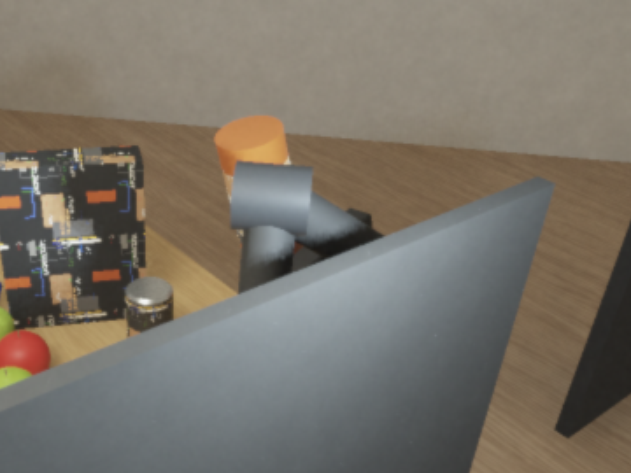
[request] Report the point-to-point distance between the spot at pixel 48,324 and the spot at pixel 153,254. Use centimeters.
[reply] My estimate is 26.7 cm.
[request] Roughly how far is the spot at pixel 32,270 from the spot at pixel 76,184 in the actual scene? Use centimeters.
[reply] That's roughly 15.1 cm.
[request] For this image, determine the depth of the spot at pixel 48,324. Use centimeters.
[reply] Looks like 114.0 cm.
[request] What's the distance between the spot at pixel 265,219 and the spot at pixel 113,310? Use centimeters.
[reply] That's roughly 51.8 cm.
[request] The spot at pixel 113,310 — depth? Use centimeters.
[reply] Around 116.4 cm.
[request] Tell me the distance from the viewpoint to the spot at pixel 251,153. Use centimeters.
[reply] Roughly 95.3 cm.
